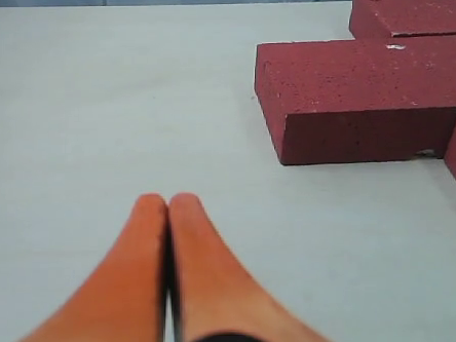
side offset from the gripper to the brick at (369, 96)	6 inches right
gripper advance needed to reach the brick at (369, 96)	10 inches
